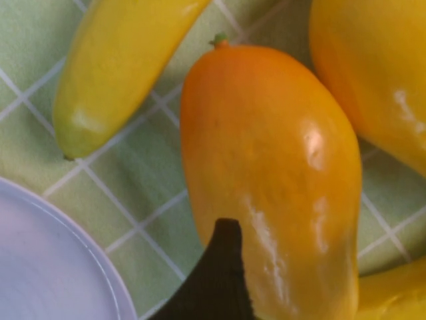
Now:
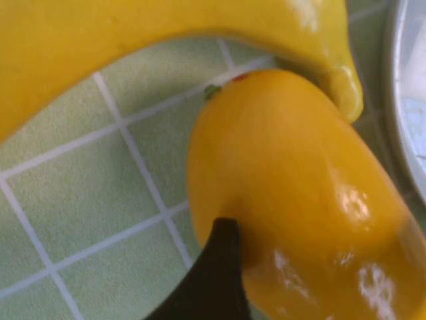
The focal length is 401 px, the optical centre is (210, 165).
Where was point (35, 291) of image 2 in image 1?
hidden
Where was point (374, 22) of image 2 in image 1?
out of view
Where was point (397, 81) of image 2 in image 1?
out of view
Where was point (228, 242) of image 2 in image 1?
on the gripper
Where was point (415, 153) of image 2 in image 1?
out of view
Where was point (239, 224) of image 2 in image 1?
on the gripper
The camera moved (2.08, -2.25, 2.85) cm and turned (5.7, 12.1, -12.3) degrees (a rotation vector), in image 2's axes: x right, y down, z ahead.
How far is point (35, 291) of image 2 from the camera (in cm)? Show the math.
Same point in image 1: hidden, so can't triangulate
Depth by eye ≈ 15.1 cm
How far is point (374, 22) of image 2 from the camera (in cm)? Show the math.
Same point in image 1: out of view, so can't triangulate
Depth by eye ≈ 15.7 cm
